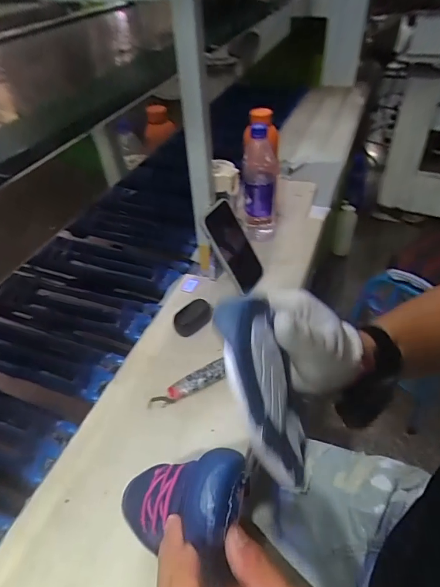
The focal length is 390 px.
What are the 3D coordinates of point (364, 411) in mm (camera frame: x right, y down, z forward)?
(150, 123, 405)

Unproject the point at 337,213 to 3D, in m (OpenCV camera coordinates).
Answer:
(0.531, -0.362, 1.755)

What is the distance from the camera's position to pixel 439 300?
0.436 metres

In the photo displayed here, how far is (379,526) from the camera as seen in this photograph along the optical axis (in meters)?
0.524

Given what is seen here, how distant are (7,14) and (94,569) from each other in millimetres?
1022

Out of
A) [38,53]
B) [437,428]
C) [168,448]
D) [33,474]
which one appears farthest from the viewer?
[437,428]

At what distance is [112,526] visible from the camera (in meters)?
0.440

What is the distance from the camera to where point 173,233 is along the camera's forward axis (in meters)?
0.939

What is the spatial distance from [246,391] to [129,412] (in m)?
0.330

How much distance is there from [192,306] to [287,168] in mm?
582

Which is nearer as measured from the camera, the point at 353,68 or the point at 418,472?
the point at 418,472

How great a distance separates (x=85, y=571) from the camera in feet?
1.341

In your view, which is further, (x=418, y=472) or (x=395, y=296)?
(x=395, y=296)

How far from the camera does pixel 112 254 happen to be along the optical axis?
0.935 metres

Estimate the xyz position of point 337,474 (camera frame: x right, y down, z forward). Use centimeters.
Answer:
(17.5, 27.1, 58.2)

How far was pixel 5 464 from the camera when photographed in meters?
0.570

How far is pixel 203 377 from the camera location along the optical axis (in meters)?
0.551

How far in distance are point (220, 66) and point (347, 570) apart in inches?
60.99

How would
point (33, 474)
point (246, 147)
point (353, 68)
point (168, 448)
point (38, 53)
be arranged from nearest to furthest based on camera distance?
point (168, 448) → point (33, 474) → point (246, 147) → point (38, 53) → point (353, 68)

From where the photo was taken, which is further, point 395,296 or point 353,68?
point 353,68

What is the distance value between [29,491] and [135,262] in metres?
0.548

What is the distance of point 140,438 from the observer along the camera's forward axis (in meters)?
0.510

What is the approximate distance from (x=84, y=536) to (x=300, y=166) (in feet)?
3.120
